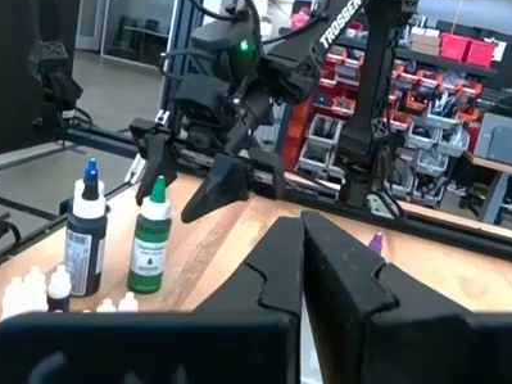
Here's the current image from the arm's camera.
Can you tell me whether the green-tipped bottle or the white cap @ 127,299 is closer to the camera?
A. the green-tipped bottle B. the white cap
B
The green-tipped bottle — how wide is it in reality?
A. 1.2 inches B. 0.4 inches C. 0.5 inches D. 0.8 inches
A
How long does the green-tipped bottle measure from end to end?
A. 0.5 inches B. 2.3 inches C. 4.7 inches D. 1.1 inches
C
